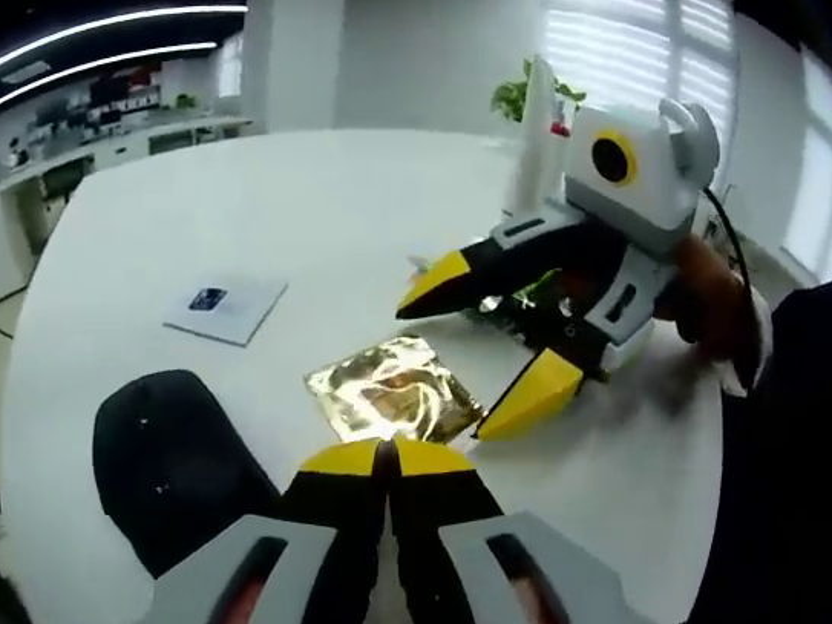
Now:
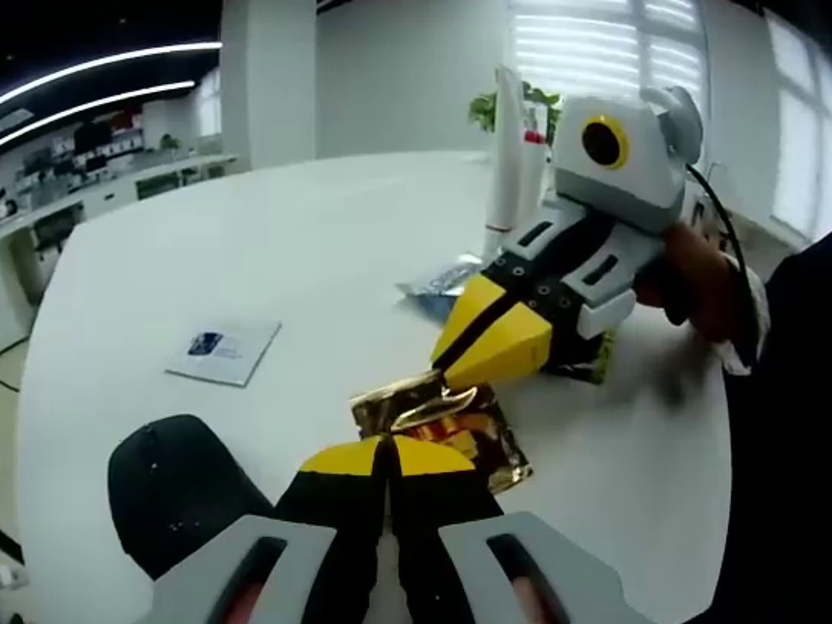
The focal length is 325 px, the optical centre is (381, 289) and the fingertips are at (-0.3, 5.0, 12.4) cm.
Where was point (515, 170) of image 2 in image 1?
[538, 160]
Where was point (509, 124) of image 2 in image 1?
[537, 114]
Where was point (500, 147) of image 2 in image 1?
[526, 136]
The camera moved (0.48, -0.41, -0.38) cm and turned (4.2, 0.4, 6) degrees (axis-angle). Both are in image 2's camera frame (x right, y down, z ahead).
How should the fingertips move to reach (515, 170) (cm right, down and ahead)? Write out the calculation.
In image 1: (538, 160)
Lens distortion: too large to triangulate
Estimated depth: about 26.7 cm
Right of the camera: about 12.4 cm
Down from the camera: about -10.9 cm
From the fingertips = (right, down, depth) - fingertips = (12.4, -10.9, 26.7) - (-0.3, 5.0, 12.4) = (12.7, -15.9, 14.3) cm
If I closed now, would that point be between the fingertips? no
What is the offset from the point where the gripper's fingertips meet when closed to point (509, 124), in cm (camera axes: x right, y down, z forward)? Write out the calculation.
In image 1: (537, 114)
Lens distortion: too large to triangulate
Estimated depth: about 24.4 cm
Right of the camera: about 11.3 cm
Down from the camera: about -14.5 cm
From the fingertips = (right, down, depth) - fingertips = (11.3, -14.5, 24.4) - (-0.3, 5.0, 12.4) = (11.6, -19.5, 12.0) cm
If I closed now, would that point be between the fingertips? no
